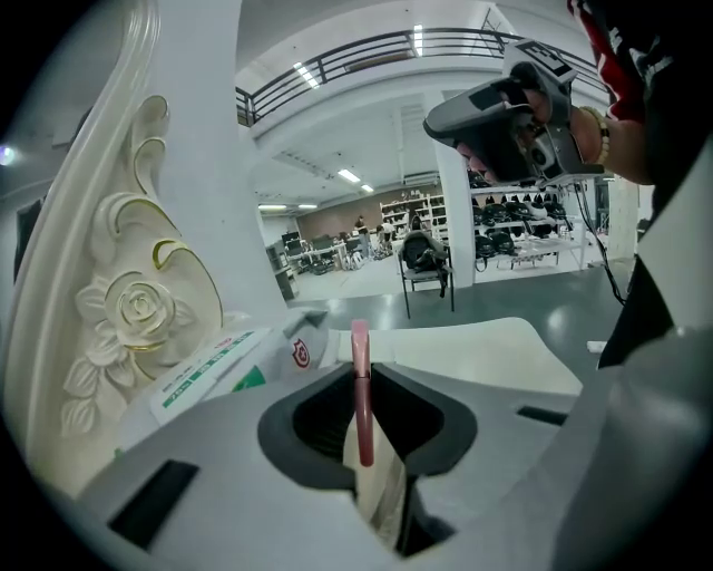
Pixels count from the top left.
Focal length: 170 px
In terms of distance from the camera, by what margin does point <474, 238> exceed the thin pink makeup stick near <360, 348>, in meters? around 1.60 m
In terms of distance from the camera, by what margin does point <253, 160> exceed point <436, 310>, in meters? around 0.33 m
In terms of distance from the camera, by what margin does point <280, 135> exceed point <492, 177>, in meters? around 1.62 m
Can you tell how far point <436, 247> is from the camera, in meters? around 1.53 m
